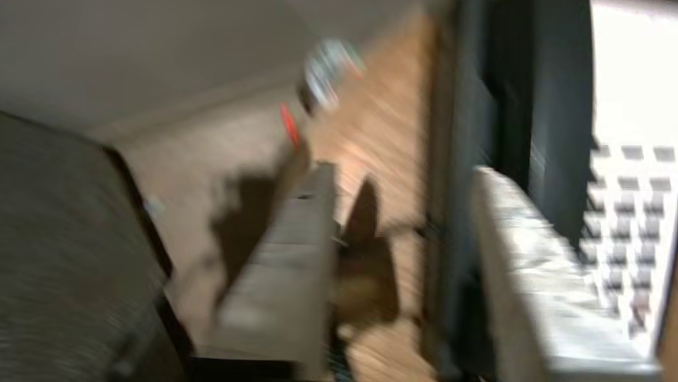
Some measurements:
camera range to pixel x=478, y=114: 8.6in
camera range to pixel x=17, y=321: 13.2in
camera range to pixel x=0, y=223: 14.3in
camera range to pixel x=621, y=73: 9.7in
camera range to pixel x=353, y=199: 9.7in
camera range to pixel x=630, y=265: 10.0in
